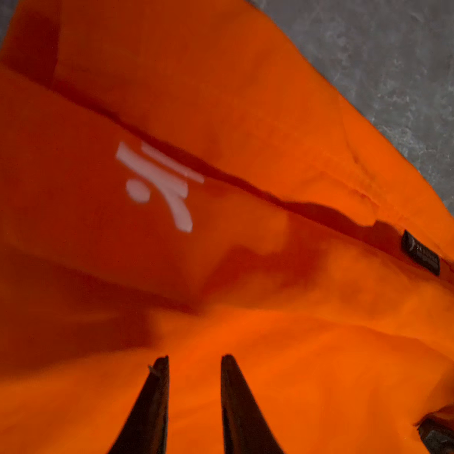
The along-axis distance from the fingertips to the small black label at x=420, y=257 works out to 0.072 m.
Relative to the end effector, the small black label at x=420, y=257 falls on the right.
